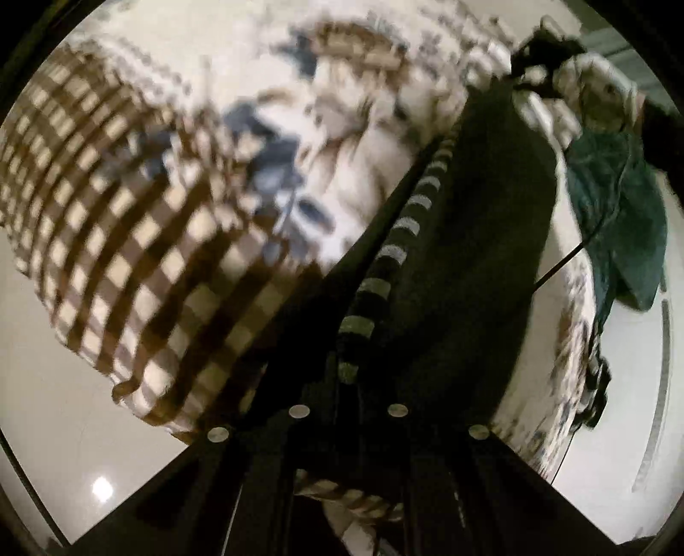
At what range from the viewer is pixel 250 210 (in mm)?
168

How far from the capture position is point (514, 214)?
0.995 ft

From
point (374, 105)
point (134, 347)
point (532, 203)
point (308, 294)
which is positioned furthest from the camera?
point (532, 203)

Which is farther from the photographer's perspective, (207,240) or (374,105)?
(374,105)

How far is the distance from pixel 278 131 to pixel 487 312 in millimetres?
274

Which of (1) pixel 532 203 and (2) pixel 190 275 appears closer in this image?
(2) pixel 190 275

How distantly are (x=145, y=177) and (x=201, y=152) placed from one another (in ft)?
0.15

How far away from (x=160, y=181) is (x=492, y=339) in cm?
34.6

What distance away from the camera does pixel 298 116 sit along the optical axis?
7.46 inches

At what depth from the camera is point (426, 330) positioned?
22.0 centimetres

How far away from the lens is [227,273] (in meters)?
0.16

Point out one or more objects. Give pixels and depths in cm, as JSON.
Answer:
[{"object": "black garment", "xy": [470, 264], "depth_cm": 25.4}]

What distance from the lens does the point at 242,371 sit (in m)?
0.15

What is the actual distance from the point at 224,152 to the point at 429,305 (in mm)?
209

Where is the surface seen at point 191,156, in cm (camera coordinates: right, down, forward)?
(-10.8, -9.4, 14.9)

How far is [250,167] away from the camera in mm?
169

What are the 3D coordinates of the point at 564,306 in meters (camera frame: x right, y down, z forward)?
(0.457, 0.036, 0.404)

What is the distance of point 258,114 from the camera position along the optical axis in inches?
6.82
